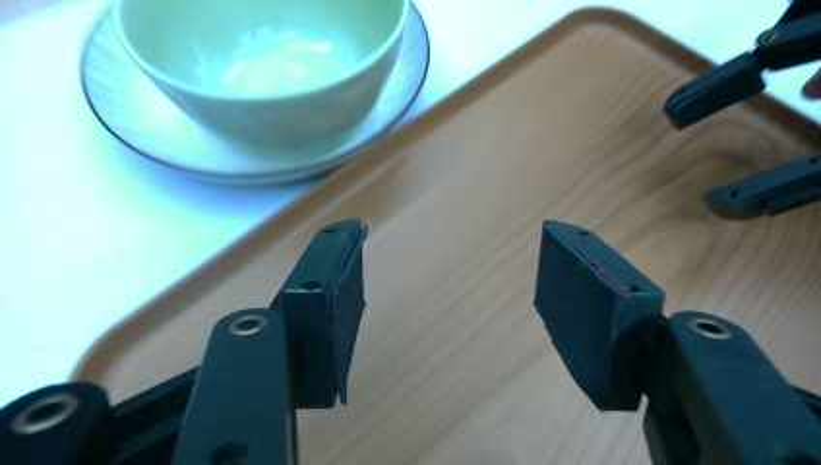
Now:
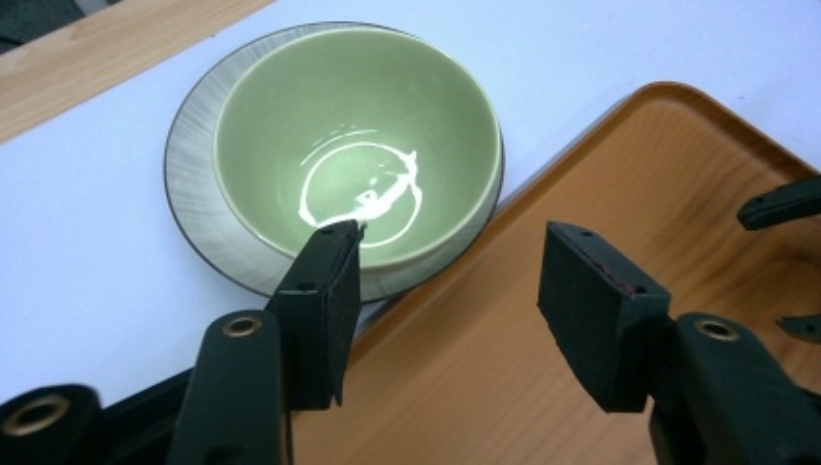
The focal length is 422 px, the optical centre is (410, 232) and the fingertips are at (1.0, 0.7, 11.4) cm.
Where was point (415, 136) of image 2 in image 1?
[338, 34]
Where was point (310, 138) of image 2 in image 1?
[234, 33]
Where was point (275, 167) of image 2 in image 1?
[196, 55]
